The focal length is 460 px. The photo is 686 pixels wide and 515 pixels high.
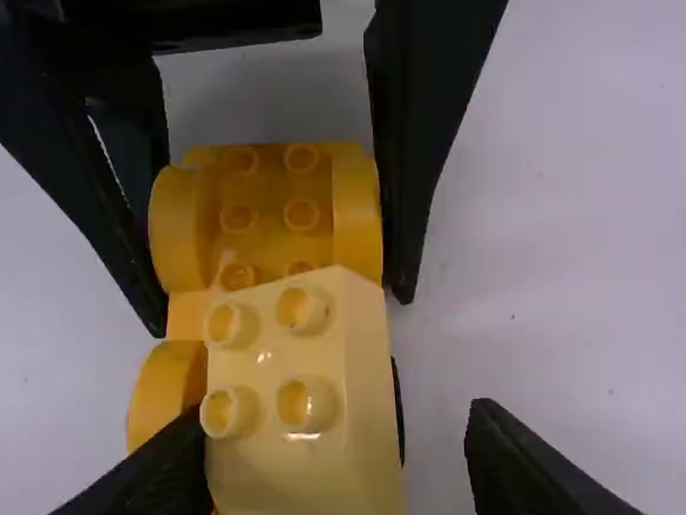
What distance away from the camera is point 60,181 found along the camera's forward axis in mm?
89

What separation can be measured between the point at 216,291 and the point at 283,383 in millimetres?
37

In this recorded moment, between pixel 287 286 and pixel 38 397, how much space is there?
9.0 cm

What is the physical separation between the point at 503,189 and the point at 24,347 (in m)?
0.15

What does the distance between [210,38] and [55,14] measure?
0.141 feet

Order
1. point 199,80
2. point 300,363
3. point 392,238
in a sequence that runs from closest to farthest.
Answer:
point 300,363
point 392,238
point 199,80

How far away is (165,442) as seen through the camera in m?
0.07

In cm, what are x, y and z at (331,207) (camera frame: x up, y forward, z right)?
(1.2, 11.4, -0.3)

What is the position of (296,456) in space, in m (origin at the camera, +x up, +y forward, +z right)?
(-0.035, 0.081, -0.008)

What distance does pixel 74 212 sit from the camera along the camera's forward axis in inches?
3.71

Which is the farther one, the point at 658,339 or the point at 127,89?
the point at 658,339

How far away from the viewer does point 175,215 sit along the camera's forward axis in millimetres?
107

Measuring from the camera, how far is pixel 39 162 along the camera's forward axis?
86mm

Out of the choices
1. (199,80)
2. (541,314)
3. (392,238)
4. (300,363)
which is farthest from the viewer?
(199,80)

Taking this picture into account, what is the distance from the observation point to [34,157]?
8.5 cm

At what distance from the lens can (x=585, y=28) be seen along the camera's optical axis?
166 millimetres

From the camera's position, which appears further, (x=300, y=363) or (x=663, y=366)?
(x=663, y=366)

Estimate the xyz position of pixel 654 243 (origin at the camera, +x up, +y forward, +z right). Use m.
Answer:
(0.004, 0.139, 0.095)

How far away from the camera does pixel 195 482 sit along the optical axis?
82 mm

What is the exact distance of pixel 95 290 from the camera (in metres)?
0.14

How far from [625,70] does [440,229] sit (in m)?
0.09

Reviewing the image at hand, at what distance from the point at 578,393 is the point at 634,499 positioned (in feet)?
0.09

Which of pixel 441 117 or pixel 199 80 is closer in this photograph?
pixel 441 117
